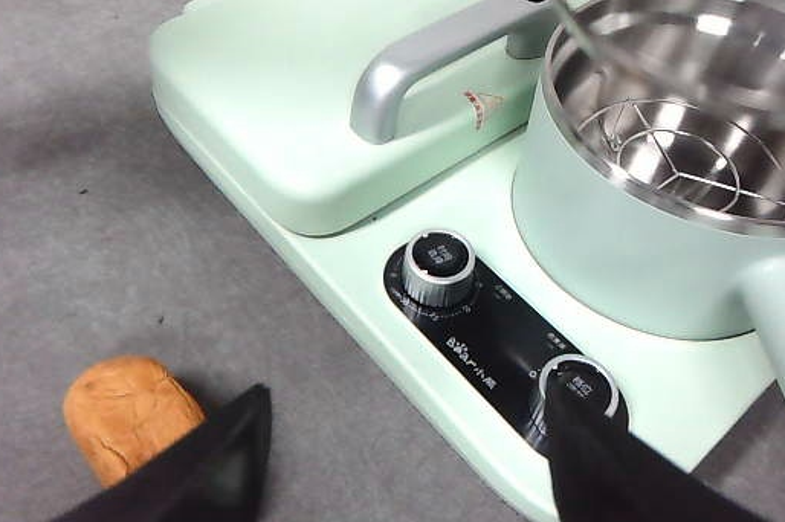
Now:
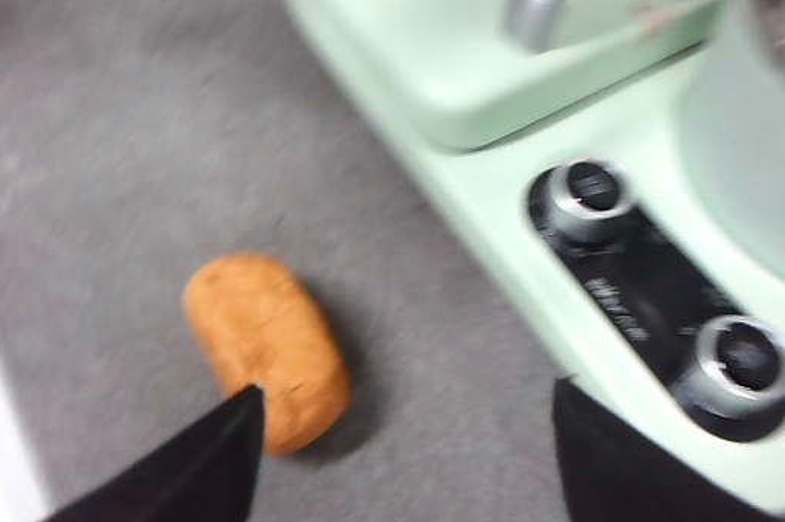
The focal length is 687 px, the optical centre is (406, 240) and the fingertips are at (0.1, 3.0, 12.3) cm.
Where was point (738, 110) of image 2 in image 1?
[553, 178]
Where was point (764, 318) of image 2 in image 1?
[593, 354]
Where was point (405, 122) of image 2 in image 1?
[274, 215]
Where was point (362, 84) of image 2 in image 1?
[232, 183]
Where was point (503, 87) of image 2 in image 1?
[355, 176]
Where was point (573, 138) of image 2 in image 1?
[425, 214]
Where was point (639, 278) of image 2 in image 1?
[488, 332]
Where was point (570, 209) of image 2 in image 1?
[424, 278]
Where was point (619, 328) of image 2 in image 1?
[475, 380]
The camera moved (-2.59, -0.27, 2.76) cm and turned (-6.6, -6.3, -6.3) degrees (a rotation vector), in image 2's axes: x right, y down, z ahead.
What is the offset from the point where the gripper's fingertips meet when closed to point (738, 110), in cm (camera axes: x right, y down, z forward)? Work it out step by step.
Match in image 1: (553, 178)
Lens distortion: small
Without the rotation = (553, 178) rotated by (6.6, 6.3, 6.3) degrees = (648, 116)
Disparity in x = 648 - 738 = -90 px
Pixels from centre = 648 - 406 = 242 px
Depth = (focal length × move right - pixels from centre × move ahead) / disparity = (687 × (-2.59) - 242 × 2.76) / (-90) = (-1779.33 - 667.92) / (-90) = -2447.25 / (-90) = 27.2 cm
Right of the camera ≈ 13.0 cm
Down from the camera ≈ -5.1 cm
From the fingertips = (right, down, depth) - fingertips = (13.0, -5.1, 27.2) - (0.1, 3.0, 12.3) = (12.9, -8.1, 14.9) cm
If I closed now, would that point be between the fingertips? no
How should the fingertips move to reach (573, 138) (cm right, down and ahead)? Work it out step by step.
Match in image 1: (425, 214)
Lens distortion: small
Without the rotation = (425, 214) rotated by (6.6, 6.3, 6.3) degrees = (509, 140)
Disparity in x = 509 - 573 = -64 px
Pixels from centre = 509 - 406 = 103 px
Depth = (focal length × move right - pixels from centre × move ahead) / disparity = (687 × (-2.59) - 103 × 2.76) / (-64) = (-1779.33 - 284.28) / (-64) = -2063.61 / (-64) = 32.2 cm
Right of the camera = (x - centre x) × depth / focal length = (573 - 406) × 32.2 / 687 = 7.8 cm
Down from the camera = (y - centre y) × depth / focal length = (138 - 240) × 32.2 / 687 = -4.8 cm
From the fingertips = (right, down, depth) - fingertips = (7.8, -4.8, 32.2) - (0.1, 3.0, 12.3) = (7.7, -7.8, 19.9) cm
If I closed now, would that point be between the fingertips? no
